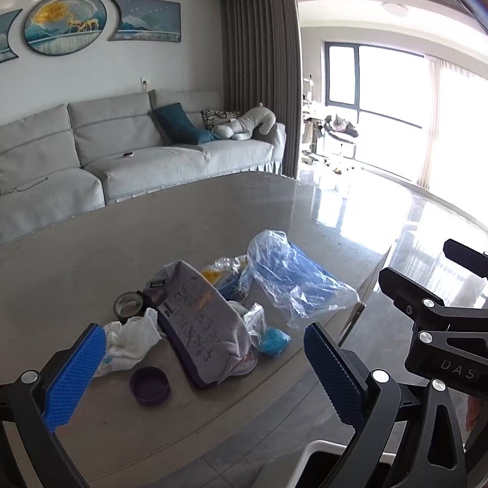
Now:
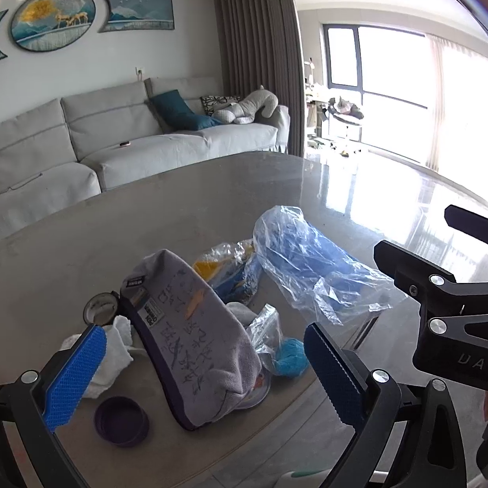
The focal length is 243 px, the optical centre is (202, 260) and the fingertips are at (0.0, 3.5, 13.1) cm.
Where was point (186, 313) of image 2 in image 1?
[198, 307]
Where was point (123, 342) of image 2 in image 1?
[154, 325]
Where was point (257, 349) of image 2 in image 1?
[249, 332]
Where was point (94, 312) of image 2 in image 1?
[121, 307]
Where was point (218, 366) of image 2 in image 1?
[223, 339]
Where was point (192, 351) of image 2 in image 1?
[202, 334]
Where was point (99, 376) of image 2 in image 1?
[132, 352]
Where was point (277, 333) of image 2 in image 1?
[262, 323]
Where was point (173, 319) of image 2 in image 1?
[187, 312]
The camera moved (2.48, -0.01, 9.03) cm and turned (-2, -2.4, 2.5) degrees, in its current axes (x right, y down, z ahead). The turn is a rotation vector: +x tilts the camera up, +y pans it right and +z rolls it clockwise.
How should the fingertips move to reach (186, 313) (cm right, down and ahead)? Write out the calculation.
Same point in image 1: (198, 307)
Lens distortion: small
Without the rotation = (198, 307) rotated by (2, 2.4, -2.5) degrees = (210, 298)
Disparity in x = 210 - 186 = 24 px
Pixels from centre = 210 - 202 = 8 px
Depth = (focal length × move right - pixels from centre × move ahead) / disparity = (243 × 2.48 - 8 × 9.03) / 24 = (602.64 - 72.24) / 24 = 530.4 / 24 = 22.1 cm
Right of the camera = (x - centre x) × depth / focal length = (186 - 202) × 22.1 / 243 = -1.5 cm
Down from the camera = (y - centre y) × depth / focal length = (313 - 260) × 22.1 / 243 = 4.8 cm
From the fingertips = (right, down, depth) - fingertips = (-1.5, 4.8, 22.1) - (0.0, 3.5, 13.1) = (-1.5, 1.3, 9.0) cm
Would the fingertips close on that exact spot? no
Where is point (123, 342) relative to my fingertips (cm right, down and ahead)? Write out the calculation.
Same point in image 1: (154, 325)
Lens distortion: small
Without the rotation = (154, 325) rotated by (2, 2.4, -2.5) degrees = (168, 317)
Disparity in x = 168 - 123 = 45 px
Pixels from centre = 168 - 202 = -34 px
Depth = (focal length × move right - pixels from centre × move ahead) / disparity = (243 × 2.48 - (-34) × 9.03) / 45 = (602.64 - (-307.02)) / 45 = 909.66 / 45 = 20.2 cm
Right of the camera ≈ -7.1 cm
Down from the camera ≈ 7.3 cm
From the fingertips = (right, down, depth) - fingertips = (-7.1, 7.3, 20.2) - (0.0, 3.5, 13.1) = (-7.1, 3.8, 7.1) cm
Would the fingertips close on that exact spot? no
